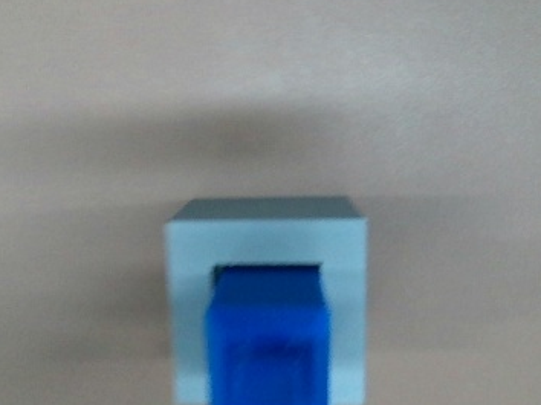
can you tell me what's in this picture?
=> a pale blue-gray, square-edged object with a bright blue piece in its opening, against a plain grayish surface.
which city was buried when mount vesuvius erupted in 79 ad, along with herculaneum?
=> pompeii
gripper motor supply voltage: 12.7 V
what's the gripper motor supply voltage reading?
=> the gripper motor supply voltage is 12.7 V.
Does point <310, 42> appear closer to the camera than the light-gray box seen at <269, 242> in this picture? (Y/N)
=> N
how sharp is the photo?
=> pretty blurry
I'm trying to tell which is farther from the camera, point <286, 384> or point <359, 123>.
=> point <359, 123>
At what distance from the camera does point <109, 107> appear?
=> 341 millimeters
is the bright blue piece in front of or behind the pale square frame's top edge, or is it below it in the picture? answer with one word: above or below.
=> below
